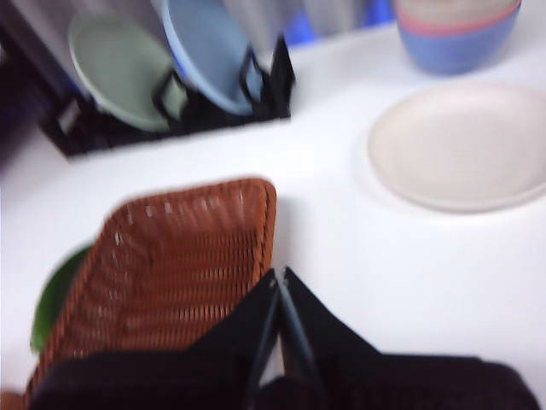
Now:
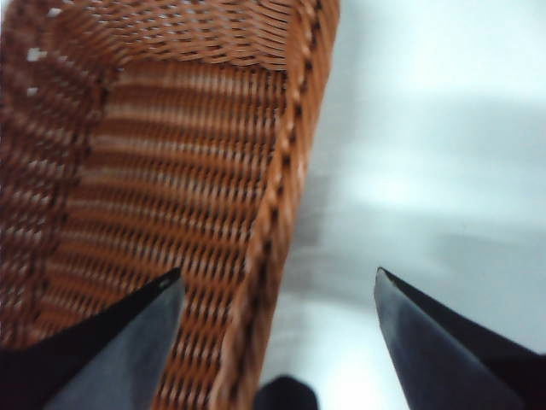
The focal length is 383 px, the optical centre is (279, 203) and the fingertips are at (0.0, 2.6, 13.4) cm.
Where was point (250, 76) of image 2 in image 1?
[237, 235]
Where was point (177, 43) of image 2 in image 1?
[196, 227]
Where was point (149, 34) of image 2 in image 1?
[181, 225]
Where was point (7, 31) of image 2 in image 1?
[108, 229]
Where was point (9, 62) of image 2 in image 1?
[107, 244]
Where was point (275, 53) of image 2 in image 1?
[249, 223]
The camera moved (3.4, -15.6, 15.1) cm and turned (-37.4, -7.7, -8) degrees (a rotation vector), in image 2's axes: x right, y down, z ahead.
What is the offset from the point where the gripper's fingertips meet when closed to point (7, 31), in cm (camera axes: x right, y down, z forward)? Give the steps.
Match in image 1: (108, 229)
Lens distortion: small
Without the rotation = (108, 229) rotated by (37.4, 7.7, 8) degrees = (157, -71)
Shift in x = 157 − 7 = 150 px
Pixels from centre = 157 − 279 = -122 px
Depth = (focal length × move right − pixels from centre × move ahead) / shift = (383 × 3.4 − (-122) × 15.1) / 150 = (1302.2 − (-1842.2)) / 150 = 3144.4 / 150 = 21.0 cm
Right of the camera = (x − centre x) × depth / focal length = (7 − 279) × 21.0 / 383 = -14.9 cm
Down from the camera = (y − centre y) × depth / focal length = (31 − 203) × 21.0 / 383 = -9.4 cm
From the fingertips = (right, down, depth) − fingertips = (-14.9, -9.4, 21.0) − (0.0, 2.6, 13.4) = (-14.9, -12.0, 7.6) cm
Between the fingers? no
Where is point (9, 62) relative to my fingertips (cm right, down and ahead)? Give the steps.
Match in image 1: (107, 244)
Lens distortion: small
Without the rotation = (107, 244) rotated by (37.4, 7.7, 8) degrees = (157, -50)
Shift in x = 157 − 9 = 148 px
Pixels from centre = 157 − 279 = -122 px
Depth = (focal length × move right − pixels from centre × move ahead) / shift = (383 × 3.4 − (-122) × 15.1) / 148 = (1302.2 − (-1842.2)) / 148 = 3144.4 / 148 = 21.2 cm
Right of the camera = (x − centre x) × depth / focal length = (9 − 279) × 21.2 / 383 = -14.9 cm
Down from the camera = (y − centre y) × depth / focal length = (62 − 203) × 21.2 / 383 = -7.8 cm
From the fingertips = (right, down, depth) − fingertips = (-14.9, -7.8, 21.2) − (0.0, 2.6, 13.4) = (-14.9, -10.4, 7.8) cm
Between the fingers? no
